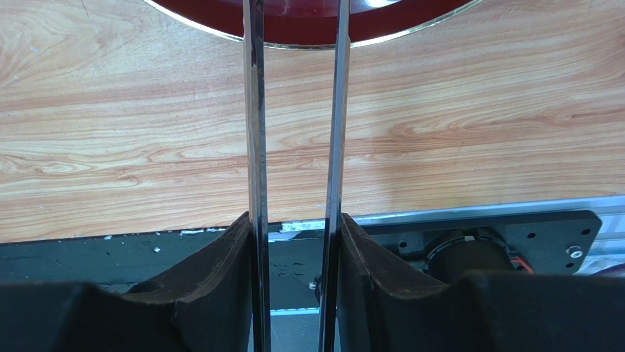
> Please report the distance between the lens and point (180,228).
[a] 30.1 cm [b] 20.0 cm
[a] 30.1 cm
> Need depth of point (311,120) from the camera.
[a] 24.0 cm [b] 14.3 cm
[a] 24.0 cm
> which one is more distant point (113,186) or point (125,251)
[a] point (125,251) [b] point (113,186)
[a] point (125,251)
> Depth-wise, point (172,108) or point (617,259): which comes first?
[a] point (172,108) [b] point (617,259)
[a] point (172,108)
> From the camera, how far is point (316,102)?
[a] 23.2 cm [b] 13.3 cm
[a] 23.2 cm
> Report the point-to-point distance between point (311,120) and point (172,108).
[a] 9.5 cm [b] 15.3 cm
[a] 9.5 cm
